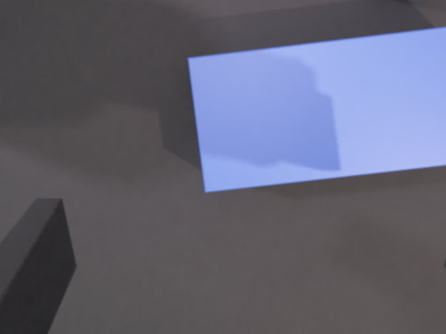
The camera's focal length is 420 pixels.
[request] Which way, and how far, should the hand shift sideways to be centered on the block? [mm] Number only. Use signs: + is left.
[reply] -29
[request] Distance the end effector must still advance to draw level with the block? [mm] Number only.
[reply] 48
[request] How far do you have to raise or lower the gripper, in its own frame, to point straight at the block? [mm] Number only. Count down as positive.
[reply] -15
